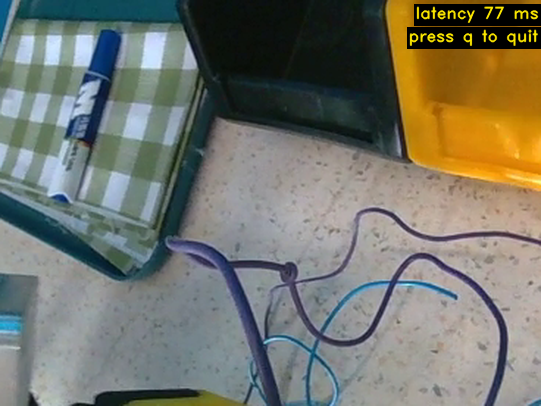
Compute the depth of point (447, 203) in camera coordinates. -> 251 mm
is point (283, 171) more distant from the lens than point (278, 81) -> yes
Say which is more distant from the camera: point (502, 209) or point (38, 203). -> point (38, 203)
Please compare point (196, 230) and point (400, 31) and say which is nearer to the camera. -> point (400, 31)
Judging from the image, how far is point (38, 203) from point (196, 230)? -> 173 mm
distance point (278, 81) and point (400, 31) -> 82 mm
